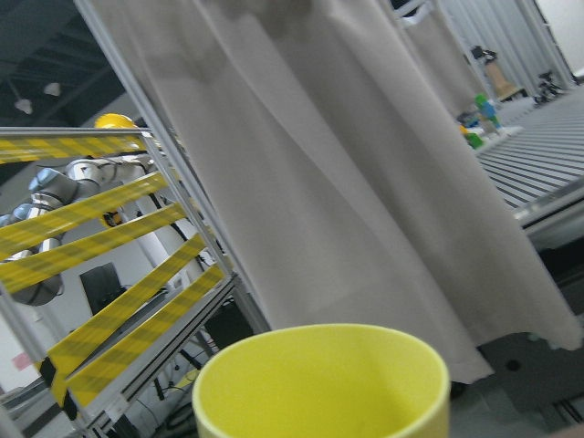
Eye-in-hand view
(1) Judging from the image, how far is the spot at (420, 390) from the spot at (227, 367)? Answer in centimeters.
Solution: 6.3 cm.
(2) Measure the straight-line distance from the spot at (368, 405) to the spot at (443, 386). Answer in centimeters.
Solution: 4.1 cm.
(3) Distance of the spot at (389, 329) from the lens? Answer in centimeters.
Solution: 14.7 cm.
(4) How far off is the spot at (420, 390) from whoever took this picture? Answer in centimeters.
Solution: 13.6 cm.
